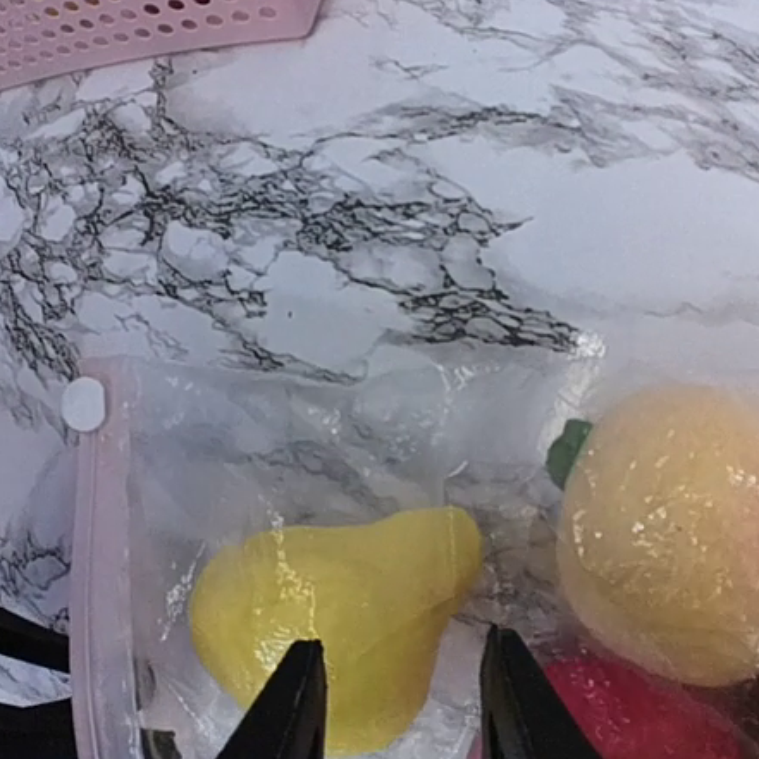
**Question:** Please find the distance between the yellow fruit seen at (x=377, y=589) and the gripper's fingertips. In cm, please. Leave out the unit.
**Answer:** 4.8

